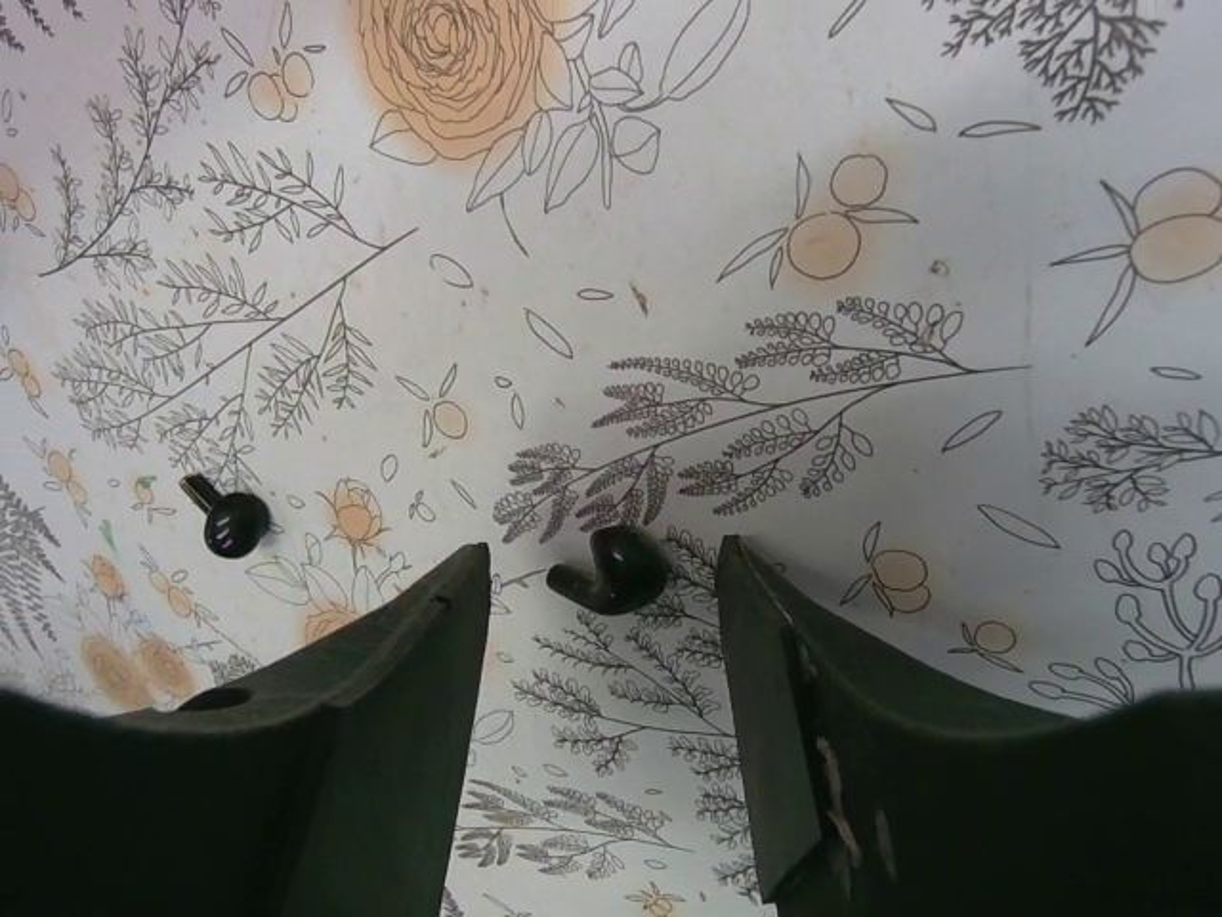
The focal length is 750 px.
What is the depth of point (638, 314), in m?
0.14
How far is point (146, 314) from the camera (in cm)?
20.1
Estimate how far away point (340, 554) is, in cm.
20.6
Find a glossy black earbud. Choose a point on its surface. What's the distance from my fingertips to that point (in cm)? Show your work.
Where the fingertips would meet: at (604, 563), depth ≈ 14.9 cm
Glossy black earbud: at (631, 577), depth ≈ 15.3 cm
Forward = object depth - fingertip depth = 15.3 - 14.9 = 0.4 cm
Right of the fingertips ≈ 0.5 cm
Down from the fingertips ≈ 0.4 cm
Straight-line distance = √(forward² + right² + down²) = √(0.4² + 0.5² + 0.4²) = 0.8 cm
